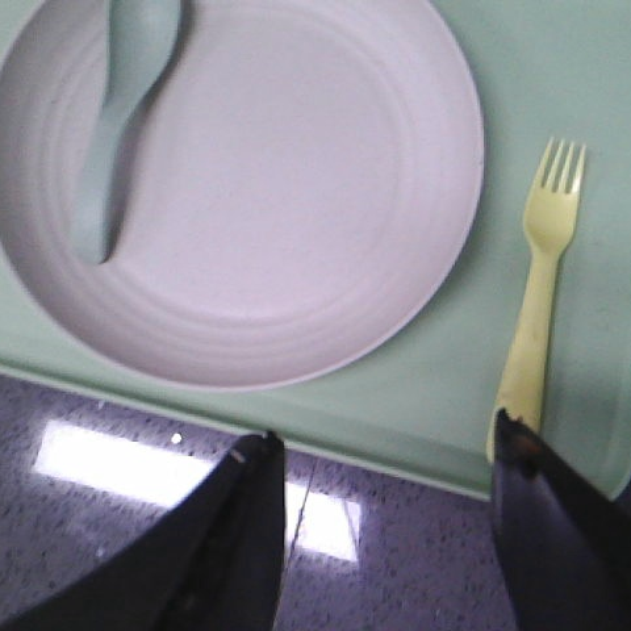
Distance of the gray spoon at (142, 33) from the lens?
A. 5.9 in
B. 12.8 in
B. 12.8 in
